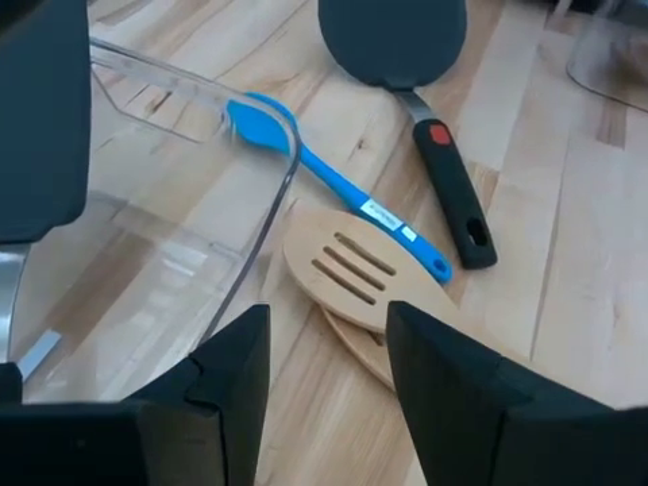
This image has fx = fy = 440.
<question>If someone pokes the left side of the blue spoon at [258, 128] from the camera's perspective, does it slide closer or farther with respect to the black spatula at [393, 39]?</question>
<answer>Closer.</answer>
<question>Should I advise someone starting from the black spatula at [393, 39] to search to the right in the image for the blue spoon at [258, 128]?</question>
<answer>No.</answer>
